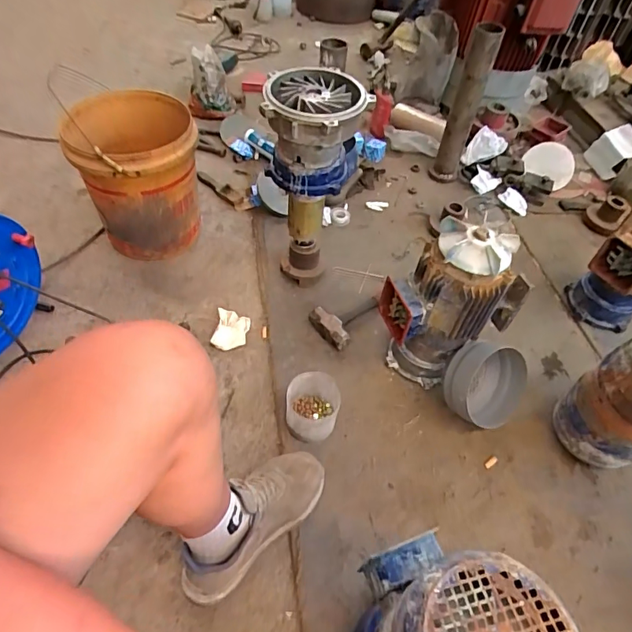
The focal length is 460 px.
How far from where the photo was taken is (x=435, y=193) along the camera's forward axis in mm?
1584

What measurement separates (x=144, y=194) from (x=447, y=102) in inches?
48.51

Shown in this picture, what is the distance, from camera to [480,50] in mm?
1212

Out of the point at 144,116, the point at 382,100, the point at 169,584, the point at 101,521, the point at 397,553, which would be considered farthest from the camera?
the point at 382,100

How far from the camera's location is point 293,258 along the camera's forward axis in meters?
1.22

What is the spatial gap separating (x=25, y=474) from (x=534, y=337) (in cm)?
114.9

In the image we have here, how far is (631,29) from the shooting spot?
2.14m

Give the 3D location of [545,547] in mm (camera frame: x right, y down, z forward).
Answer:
(435, 439, 872)

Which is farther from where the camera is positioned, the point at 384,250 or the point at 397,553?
the point at 384,250

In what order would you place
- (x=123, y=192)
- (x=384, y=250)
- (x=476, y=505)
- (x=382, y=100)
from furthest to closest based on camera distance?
1. (x=382, y=100)
2. (x=384, y=250)
3. (x=123, y=192)
4. (x=476, y=505)

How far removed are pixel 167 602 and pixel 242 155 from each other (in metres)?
1.33

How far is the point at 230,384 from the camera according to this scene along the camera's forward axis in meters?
1.05

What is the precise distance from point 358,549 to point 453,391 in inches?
13.75

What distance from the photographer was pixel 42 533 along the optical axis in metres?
0.37

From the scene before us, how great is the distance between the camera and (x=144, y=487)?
40.8cm

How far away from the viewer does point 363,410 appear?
1.02m

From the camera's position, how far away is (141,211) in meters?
1.14

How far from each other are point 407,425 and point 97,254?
0.94 m

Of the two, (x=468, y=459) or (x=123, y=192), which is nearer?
(x=468, y=459)

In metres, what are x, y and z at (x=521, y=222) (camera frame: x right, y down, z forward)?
(0.670, -0.305, 1.494)

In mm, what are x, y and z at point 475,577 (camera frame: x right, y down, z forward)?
(157, 258, 453)

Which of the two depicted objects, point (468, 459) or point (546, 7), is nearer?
point (468, 459)

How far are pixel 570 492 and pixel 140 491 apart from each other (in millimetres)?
885
